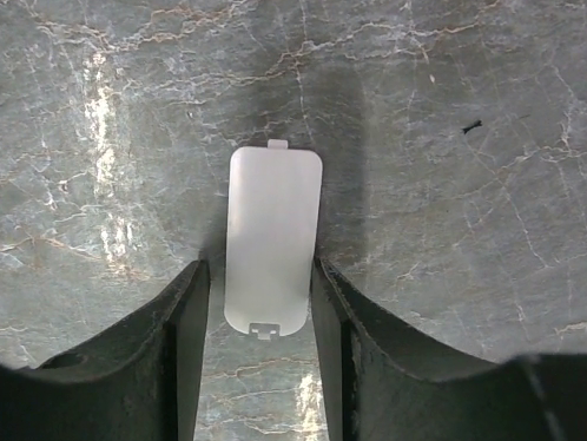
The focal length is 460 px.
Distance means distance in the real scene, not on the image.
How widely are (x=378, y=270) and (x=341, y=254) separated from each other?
1.4cm

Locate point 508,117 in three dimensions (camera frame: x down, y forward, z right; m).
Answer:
(-0.030, 0.138, 0.063)

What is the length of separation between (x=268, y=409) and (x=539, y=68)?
14.5cm

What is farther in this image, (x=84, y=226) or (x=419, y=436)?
(x=84, y=226)

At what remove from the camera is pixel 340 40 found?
12.7 cm

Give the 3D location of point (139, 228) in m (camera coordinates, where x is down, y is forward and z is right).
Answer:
(0.002, 0.145, -0.049)

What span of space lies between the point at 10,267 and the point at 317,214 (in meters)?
0.10

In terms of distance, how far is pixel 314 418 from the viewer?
177mm

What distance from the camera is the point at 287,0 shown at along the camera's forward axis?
0.12 metres

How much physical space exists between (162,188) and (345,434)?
0.09 m

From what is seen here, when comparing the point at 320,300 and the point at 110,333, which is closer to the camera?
the point at 110,333

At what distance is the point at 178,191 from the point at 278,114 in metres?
0.04

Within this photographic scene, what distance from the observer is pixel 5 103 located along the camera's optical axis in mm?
128

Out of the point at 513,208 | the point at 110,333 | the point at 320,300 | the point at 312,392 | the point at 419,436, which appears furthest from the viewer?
the point at 312,392

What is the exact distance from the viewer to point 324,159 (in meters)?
0.14

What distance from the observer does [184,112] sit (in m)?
0.13

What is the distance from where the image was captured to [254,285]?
150 millimetres

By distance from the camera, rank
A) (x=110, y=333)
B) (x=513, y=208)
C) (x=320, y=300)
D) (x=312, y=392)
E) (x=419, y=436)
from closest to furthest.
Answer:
(x=419, y=436), (x=110, y=333), (x=320, y=300), (x=513, y=208), (x=312, y=392)

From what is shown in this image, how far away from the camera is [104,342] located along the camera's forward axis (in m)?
0.08

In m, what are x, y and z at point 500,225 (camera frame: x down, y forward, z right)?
(0.002, 0.151, 0.066)

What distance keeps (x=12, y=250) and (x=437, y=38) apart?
0.15 metres

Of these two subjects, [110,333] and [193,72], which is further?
[193,72]

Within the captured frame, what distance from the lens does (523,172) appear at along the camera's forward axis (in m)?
0.14
